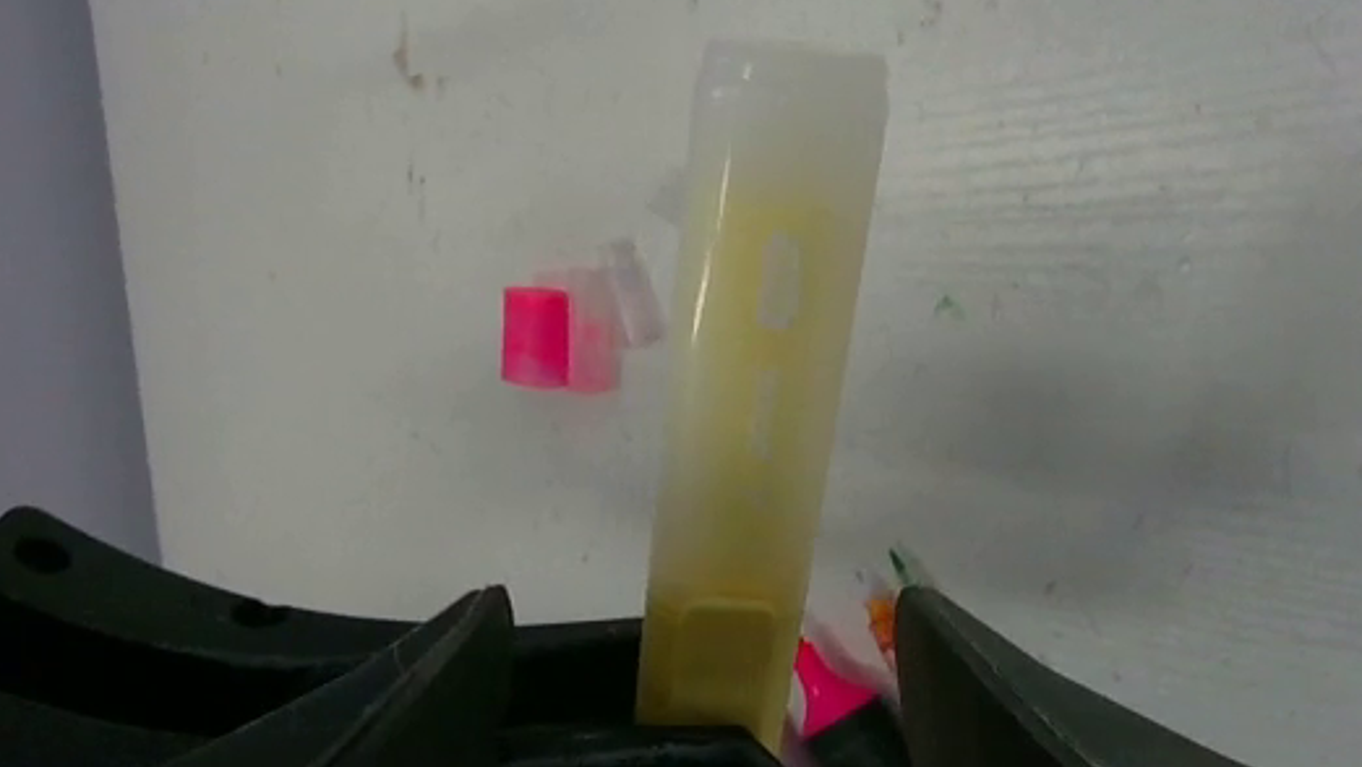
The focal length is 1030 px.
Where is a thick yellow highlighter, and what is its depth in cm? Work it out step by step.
Pixel: (789, 118)
Edge pixels: (672, 383), (835, 404)
Size in pixels = √((835 - 672)² + (404 - 383)²) = 164 px
True size ≈ 2.2 cm
Depth = focal length · true size / size in pixels = 1030 · 2.2 / 164 = 13.8 cm
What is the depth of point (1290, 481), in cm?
20.1
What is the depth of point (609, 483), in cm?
33.1
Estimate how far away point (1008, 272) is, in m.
0.23
